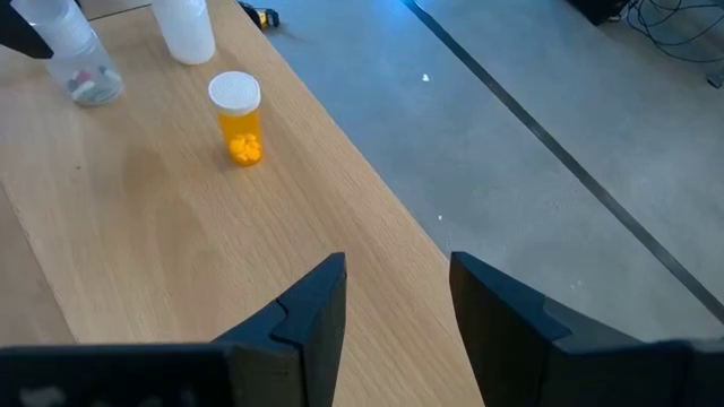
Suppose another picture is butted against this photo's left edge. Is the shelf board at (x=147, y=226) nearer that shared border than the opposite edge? Yes.
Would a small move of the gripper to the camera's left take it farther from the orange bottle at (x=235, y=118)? No.
